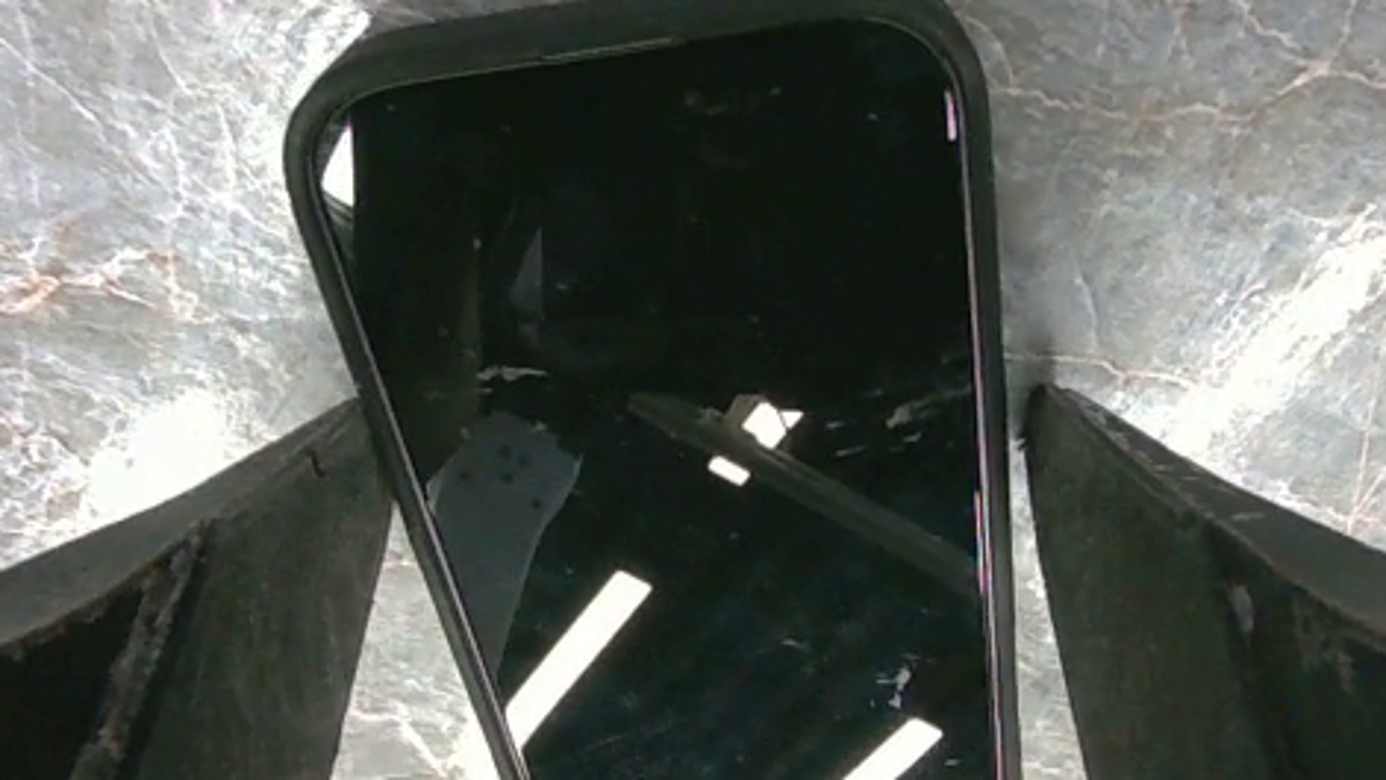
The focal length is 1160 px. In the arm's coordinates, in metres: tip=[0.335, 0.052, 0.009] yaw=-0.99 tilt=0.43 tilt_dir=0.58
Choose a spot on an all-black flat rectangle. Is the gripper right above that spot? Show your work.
All-black flat rectangle: at (678, 451)
Spot straight below the gripper: (710, 422)
Error right in the picture ≈ -0.004 m
Error up in the picture ≈ 0.003 m
Picture right, in the arm's axes = (cos(yaw), sin(yaw)) = (cos(-0.99), sin(-0.99)) = (0.549, -0.836)
Picture up, in the arm's axes = (-sin(yaw), cos(yaw)) = (0.836, 0.549)
Move = error right · picture right + error up · picture up = -0.004 · (0.549, -0.836) + 0.003 · (0.836, 0.549) = (0.000, 0.005) m
Goal = tip + move = (0.335, 0.052) + (0.000, 0.005) = (0.335, 0.057) m
Distance to move = √(0.000² + 0.005²) = 0.005 m
Lined up (within 0.02 m)? 0.005 < 0.02, so yes
